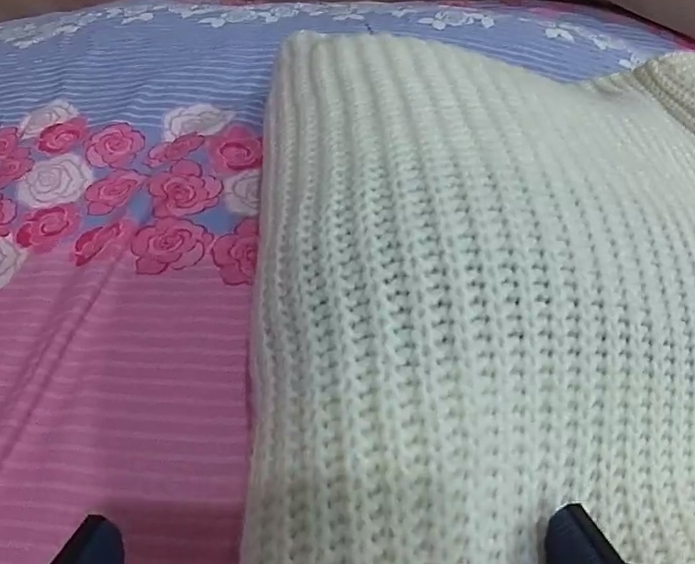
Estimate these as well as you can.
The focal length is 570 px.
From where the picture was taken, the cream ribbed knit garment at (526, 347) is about 121 millimetres away.
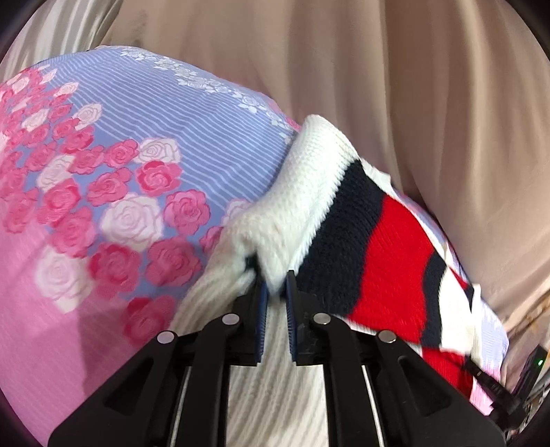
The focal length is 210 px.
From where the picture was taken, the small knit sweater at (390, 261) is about 171 millimetres away.
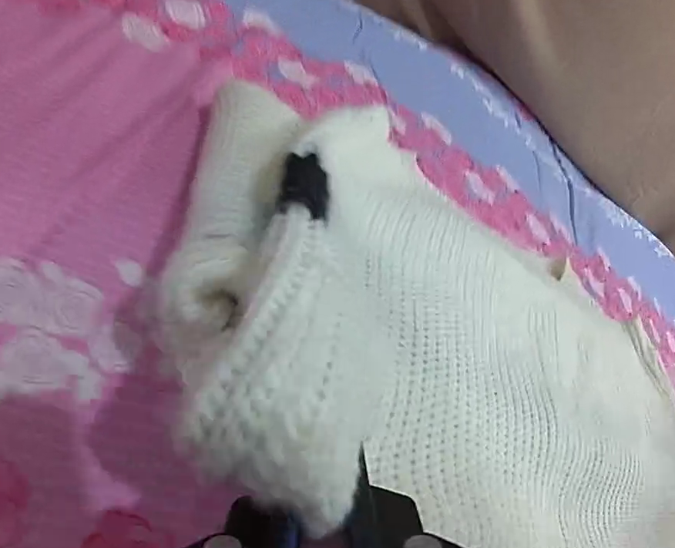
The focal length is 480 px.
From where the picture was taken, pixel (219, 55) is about 310 millimetres away.
